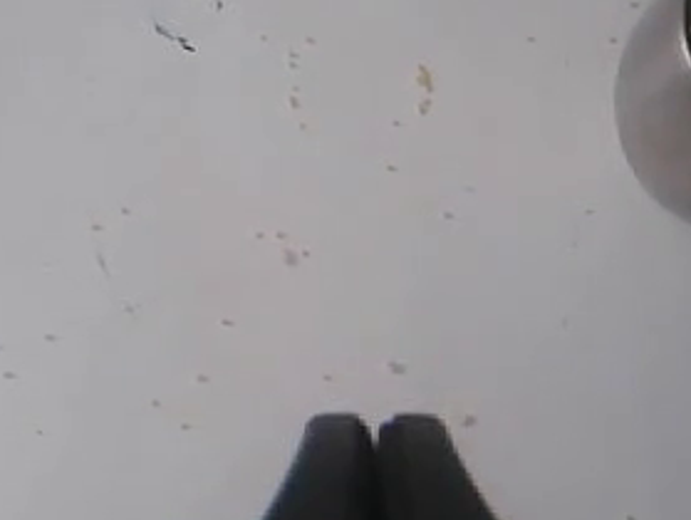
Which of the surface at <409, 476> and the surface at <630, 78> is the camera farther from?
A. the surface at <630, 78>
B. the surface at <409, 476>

A

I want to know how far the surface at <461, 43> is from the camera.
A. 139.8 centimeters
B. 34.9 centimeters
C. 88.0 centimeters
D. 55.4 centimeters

B

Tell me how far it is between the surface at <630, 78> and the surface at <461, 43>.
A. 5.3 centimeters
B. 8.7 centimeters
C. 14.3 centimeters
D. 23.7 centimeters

A

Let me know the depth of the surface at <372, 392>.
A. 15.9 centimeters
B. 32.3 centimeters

B

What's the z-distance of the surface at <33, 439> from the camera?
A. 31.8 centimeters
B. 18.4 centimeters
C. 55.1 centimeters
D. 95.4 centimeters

A

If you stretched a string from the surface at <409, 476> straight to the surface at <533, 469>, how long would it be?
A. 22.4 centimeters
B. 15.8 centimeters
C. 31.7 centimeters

A

